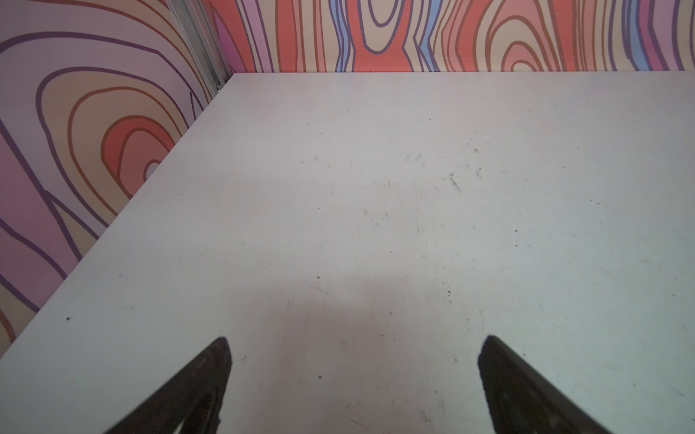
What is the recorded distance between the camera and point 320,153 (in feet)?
0.875

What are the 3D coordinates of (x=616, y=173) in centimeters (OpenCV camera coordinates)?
(24.3, -3.7, 21.9)

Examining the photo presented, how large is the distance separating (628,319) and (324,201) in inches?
8.65

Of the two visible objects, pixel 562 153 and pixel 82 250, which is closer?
pixel 562 153

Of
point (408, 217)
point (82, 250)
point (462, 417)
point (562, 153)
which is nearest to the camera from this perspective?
point (462, 417)

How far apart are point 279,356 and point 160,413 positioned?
9.9 centimetres

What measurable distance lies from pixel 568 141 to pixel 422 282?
0.718 ft

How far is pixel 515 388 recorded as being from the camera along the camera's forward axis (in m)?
0.076

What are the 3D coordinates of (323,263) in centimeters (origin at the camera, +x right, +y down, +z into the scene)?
(-1.8, 3.3, 19.1)

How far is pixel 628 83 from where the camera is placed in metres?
0.301

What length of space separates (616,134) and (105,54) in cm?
54.6

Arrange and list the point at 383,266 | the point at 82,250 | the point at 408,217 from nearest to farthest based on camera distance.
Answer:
the point at 383,266
the point at 408,217
the point at 82,250

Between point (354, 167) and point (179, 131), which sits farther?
point (179, 131)

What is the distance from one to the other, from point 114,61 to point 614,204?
512 millimetres

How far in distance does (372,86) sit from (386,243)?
9.37 inches

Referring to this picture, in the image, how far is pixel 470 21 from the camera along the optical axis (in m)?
0.336

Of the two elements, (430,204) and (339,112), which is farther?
(339,112)

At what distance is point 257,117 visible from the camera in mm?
316

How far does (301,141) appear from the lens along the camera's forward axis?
0.920ft

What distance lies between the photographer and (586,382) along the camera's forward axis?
0.136 m

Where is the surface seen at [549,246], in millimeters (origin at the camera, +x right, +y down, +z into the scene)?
(150, 20, 184)

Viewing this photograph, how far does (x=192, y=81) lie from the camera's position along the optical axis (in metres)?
0.394

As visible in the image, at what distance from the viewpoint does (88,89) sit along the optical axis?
0.261 meters
